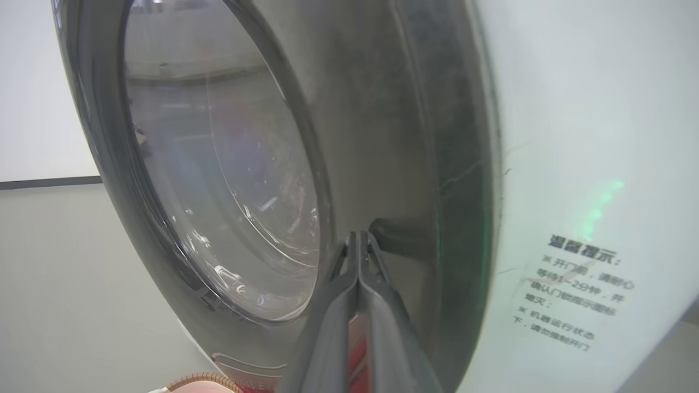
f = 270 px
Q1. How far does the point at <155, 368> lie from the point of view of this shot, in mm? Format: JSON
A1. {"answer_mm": 503}

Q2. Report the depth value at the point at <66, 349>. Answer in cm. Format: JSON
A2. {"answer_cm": 51.4}

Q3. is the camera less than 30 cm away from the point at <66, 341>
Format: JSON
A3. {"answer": false}

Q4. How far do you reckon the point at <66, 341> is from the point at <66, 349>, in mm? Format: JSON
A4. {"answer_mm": 21}

